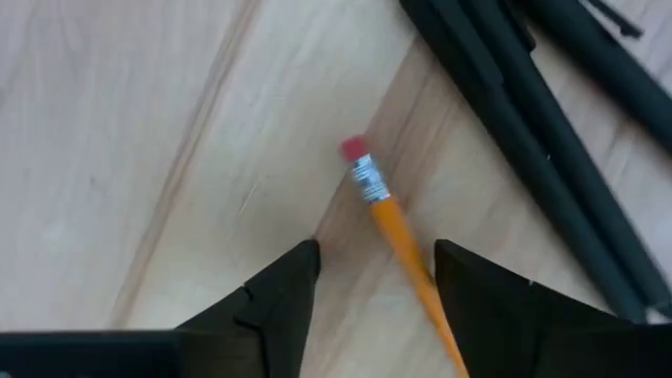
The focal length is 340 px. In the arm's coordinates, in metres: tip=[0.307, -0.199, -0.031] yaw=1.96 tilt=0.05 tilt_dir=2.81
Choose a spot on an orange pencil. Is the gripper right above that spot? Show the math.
Orange pencil: pixel (404, 247)
Spot straight below the gripper: (370, 252)
Error right in the picture ≈ 0.004 m
Error up in the picture ≈ 0.017 m
Picture right, in the arm's axes = (cos(yaw), sin(yaw)) = (cos(1.96), sin(1.96)) = (-0.379, 0.925)
Picture up, in the arm's axes = (-sin(yaw), cos(yaw)) = (-0.925, -0.379)
Move = error right × picture right + error up × picture up = 0.004 × (-0.379, 0.925) + 0.017 × (-0.925, -0.379) = (-0.017, -0.003) m
Goal = tip + move = (0.307, -0.199) + (-0.017, -0.003) = (0.290, -0.202) m
Length of the move = √((-0.017)² + (-0.003)²) = 0.017 m
Lined up (within 0.02 m)? 0.017 < 0.02, so yes
